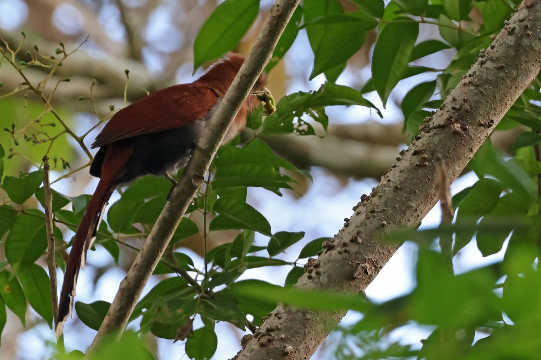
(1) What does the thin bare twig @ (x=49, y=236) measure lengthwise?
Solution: approx. 18.7cm
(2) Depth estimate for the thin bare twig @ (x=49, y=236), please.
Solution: approx. 96.5cm
